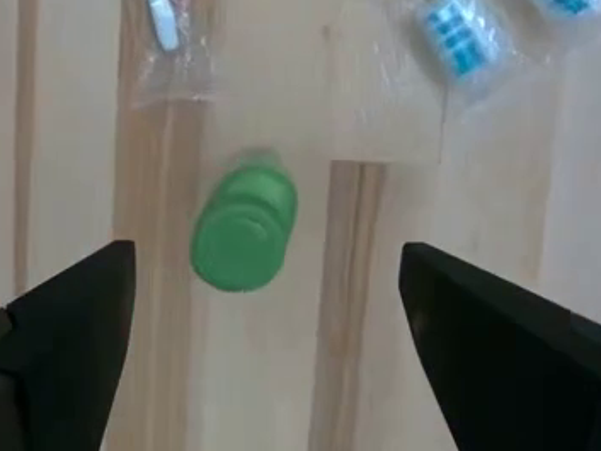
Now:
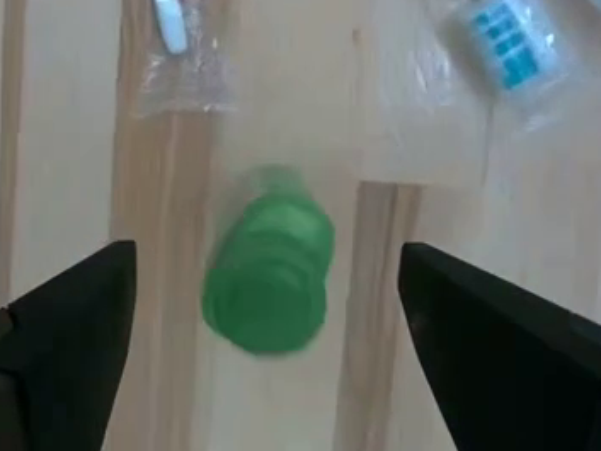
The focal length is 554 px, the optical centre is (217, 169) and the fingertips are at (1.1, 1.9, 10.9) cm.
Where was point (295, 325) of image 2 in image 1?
[262, 265]
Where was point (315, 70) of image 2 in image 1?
[291, 63]
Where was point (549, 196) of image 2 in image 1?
[496, 172]
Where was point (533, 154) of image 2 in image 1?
[482, 134]
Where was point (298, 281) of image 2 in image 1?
[267, 234]
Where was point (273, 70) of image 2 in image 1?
[254, 64]
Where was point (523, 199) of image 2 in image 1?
[474, 175]
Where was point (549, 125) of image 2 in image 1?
[495, 108]
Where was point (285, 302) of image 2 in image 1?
[257, 250]
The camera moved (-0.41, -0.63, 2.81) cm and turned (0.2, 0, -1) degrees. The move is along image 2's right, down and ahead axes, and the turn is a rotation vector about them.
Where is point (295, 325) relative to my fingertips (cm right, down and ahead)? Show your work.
In image 1: (262, 265)
Lens distortion: small
With the camera's turn undone = (262, 265) rotated by (-0.2, 0, 1) degrees = (260, 268)
Parallax in y = 268 - 325 = -57 px
Pixels from centre = 268 - 169 = 99 px
Depth = (focal length · move down - pixels from centre · move ahead) / parallax = (554 · (-0.63) - 99 · 2.81) / (-57) = (-349.02 - 278.19) / (-57) = -627.21 / (-57) = 11.0 cm
Right of the camera = (x - centre x) · depth / focal length = (295 - 217) · 11.0 / 554 = 1.5 cm
Down from the camera = (y - centre y) · depth / focal length = (325 - 169) · 11.0 / 554 = 3.1 cm
From the fingertips = (right, down, depth) - fingertips = (1.5, 3.1, 11.0) - (1.1, 1.9, 10.9) = (0.4, 1.2, 0.1) cm
If I closed now, would that point be between the fingertips? maybe
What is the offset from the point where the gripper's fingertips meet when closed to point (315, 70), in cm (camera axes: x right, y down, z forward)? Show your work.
In image 1: (291, 63)
Lens distortion: small
With the camera's turn undone = (291, 63) rotated by (-0.2, 0, 1) degrees = (293, 66)
Parallax in x = 293 - 315 = -22 px
Pixels from centre = 293 - 217 = 76 px
Depth = (focal length · move right - pixels from centre · move ahead) / parallax = (554 · (-0.41) - 76 · 2.81) / (-22) = (-227.14 - 213.56) / (-22) = -440.7 / (-22) = 20.0 cm
Right of the camera = (x - centre x) · depth / focal length = (315 - 217) · 20.0 / 554 = 3.5 cm
Down from the camera = (y - centre y) · depth / focal length = (70 - 169) · 20.0 / 554 = -3.6 cm
From the fingertips = (right, down, depth) - fingertips = (3.5, -3.6, 20.0) - (1.1, 1.9, 10.9) = (2.4, -5.5, 9.1) cm
If I closed now, would that point be between the fingertips? no
